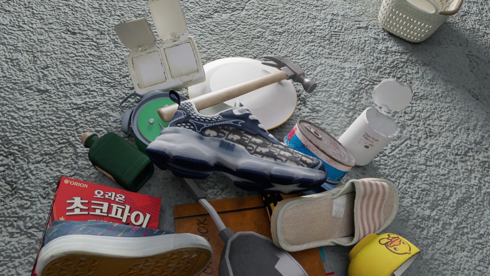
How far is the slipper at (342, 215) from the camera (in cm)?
57.1
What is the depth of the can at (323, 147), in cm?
64.4
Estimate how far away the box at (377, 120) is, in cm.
67.4
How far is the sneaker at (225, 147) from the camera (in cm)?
53.7
